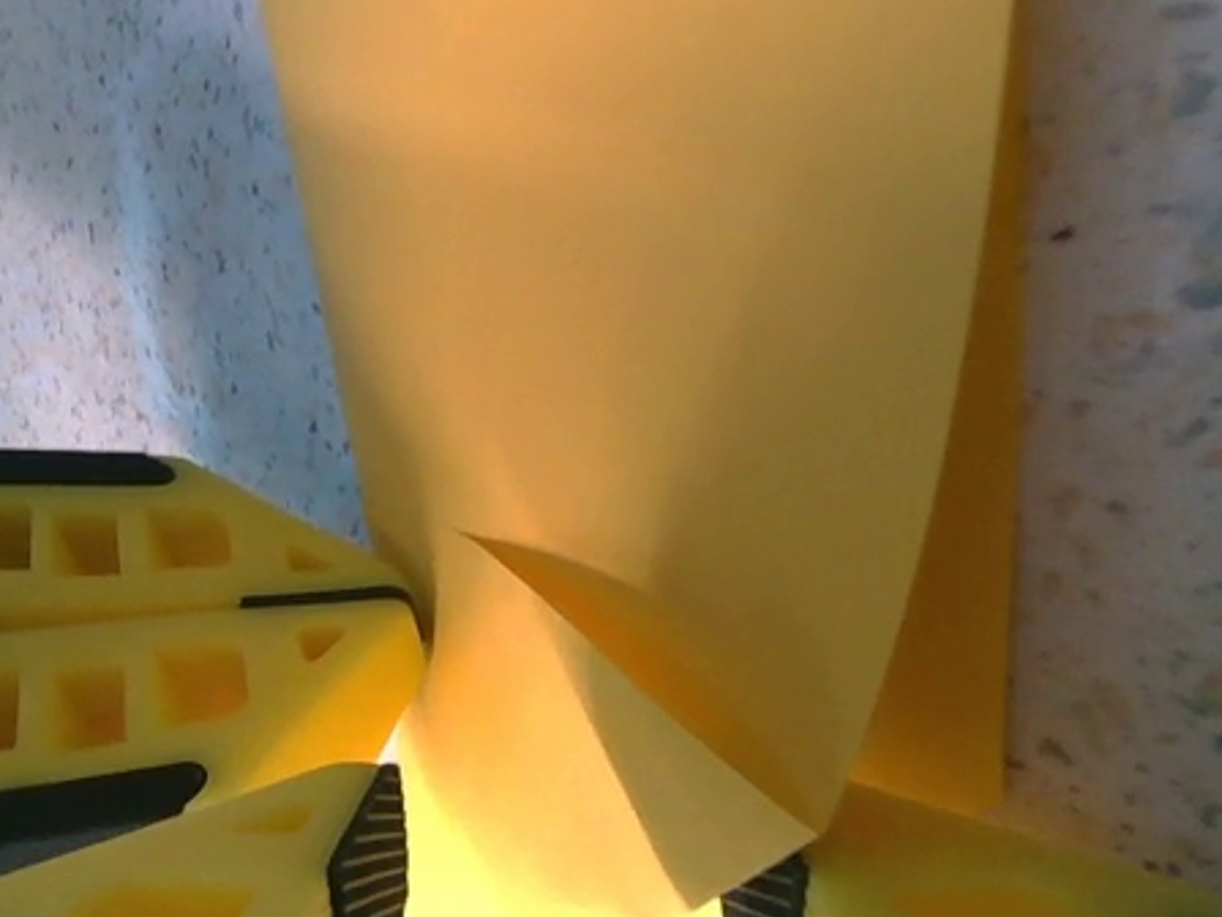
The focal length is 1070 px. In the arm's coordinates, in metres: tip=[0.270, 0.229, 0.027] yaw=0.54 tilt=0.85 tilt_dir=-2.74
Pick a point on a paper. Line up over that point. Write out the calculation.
Paper: at (642, 25)
Going straight down, the gripper lands at: (664, 750)
Error right in the image ≈ -0.010 m
Error up in the image ≈ 0.064 m
Image right, in the arm's axes = (cos(yaw), sin(yaw)) = (cos(0.54), sin(0.54)) = (0.858, 0.514)
Image up, in the arm's axes = (-sin(yaw), cos(yaw)) = (-0.514, 0.858)
Move = error right × image right + error up × image up = -0.010 × (0.858, 0.514) + 0.064 × (-0.514, 0.858) = (-0.041, 0.050) m
Target = tip + move = (0.270, 0.229) + (-0.041, 0.050) = (0.229, 0.279) m
Distance to move = √((-0.041)² + 0.050²) = 0.065 m
Lined up before the move (within 0.02 m)? 0.065 ≥ 0.02, so no
